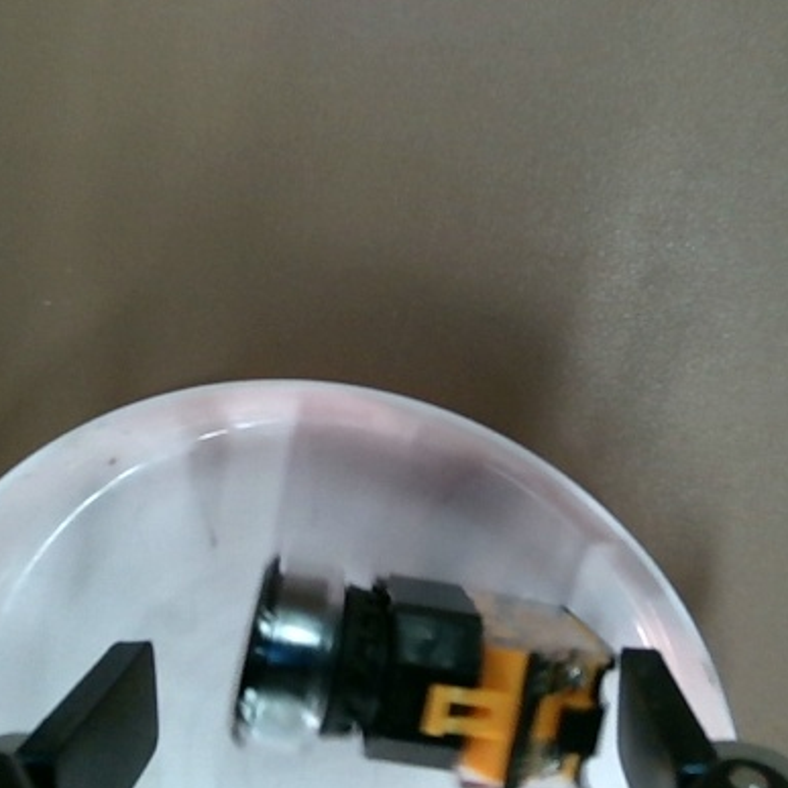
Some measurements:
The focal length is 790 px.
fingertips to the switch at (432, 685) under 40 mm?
yep
